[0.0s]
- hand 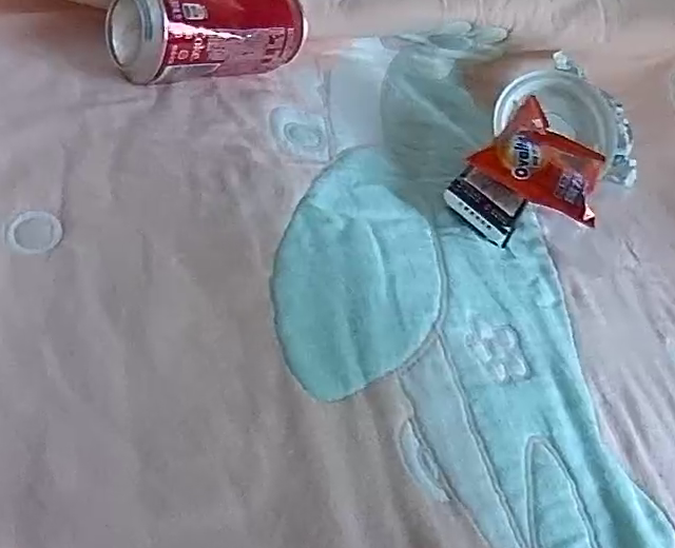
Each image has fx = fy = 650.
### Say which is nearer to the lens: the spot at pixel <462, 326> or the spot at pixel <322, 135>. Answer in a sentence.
Between the spot at pixel <462, 326> and the spot at pixel <322, 135>, the lens is nearest to the spot at pixel <462, 326>.

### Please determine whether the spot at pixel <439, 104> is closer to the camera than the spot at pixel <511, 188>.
no

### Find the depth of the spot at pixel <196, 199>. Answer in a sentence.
The camera sees the spot at pixel <196, 199> at a depth of 30.7 centimeters.

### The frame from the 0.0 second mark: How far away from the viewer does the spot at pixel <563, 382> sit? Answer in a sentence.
Looking through the camera, the spot at pixel <563, 382> is about 32.1 centimeters away.

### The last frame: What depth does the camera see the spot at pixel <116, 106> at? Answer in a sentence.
The spot at pixel <116, 106> lies at roughly 34.0 centimeters from the camera.

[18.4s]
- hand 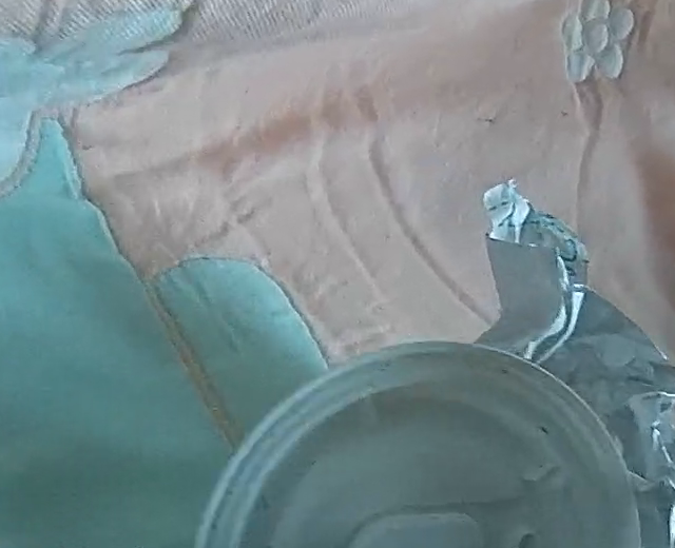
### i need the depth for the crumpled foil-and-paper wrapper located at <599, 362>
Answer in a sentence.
From the lens, the crumpled foil-and-paper wrapper located at <599, 362> is about 14.2 centimeters away.

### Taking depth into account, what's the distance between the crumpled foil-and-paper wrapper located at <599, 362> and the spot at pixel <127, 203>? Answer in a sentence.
The estimated distance from the spot at pixel <127, 203> to the crumpled foil-and-paper wrapper located at <599, 362> is 13.7 centimeters.

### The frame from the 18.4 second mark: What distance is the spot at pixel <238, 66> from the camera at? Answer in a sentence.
From the lens, the spot at pixel <238, 66> is about 19.5 centimeters away.

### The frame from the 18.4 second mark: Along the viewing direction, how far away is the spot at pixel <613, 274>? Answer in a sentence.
From where the picture was taken, the spot at pixel <613, 274> is about 33.1 centimeters away.

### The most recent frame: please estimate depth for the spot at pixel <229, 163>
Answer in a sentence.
The distance from the camera to the spot at pixel <229, 163> is 21.3 centimeters.

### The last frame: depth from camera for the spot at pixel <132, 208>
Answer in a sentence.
The image puts the spot at pixel <132, 208> at a depth of 18.8 centimeters.

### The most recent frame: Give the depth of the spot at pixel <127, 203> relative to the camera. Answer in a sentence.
Looking through the camera, the spot at pixel <127, 203> is about 18.8 centimeters away.

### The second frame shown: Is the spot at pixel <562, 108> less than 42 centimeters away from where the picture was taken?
yes

